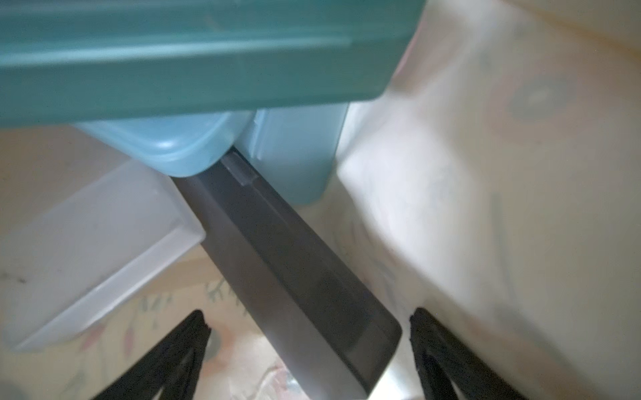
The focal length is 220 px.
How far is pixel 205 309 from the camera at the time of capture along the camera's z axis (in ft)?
0.590

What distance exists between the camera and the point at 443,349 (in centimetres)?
8.1

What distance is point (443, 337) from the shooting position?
0.080 metres

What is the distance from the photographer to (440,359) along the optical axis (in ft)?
0.271

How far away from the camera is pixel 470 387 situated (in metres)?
0.069

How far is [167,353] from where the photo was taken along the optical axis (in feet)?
0.226

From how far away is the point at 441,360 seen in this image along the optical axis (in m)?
0.082

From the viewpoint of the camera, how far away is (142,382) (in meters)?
0.060

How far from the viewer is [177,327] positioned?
0.078 meters
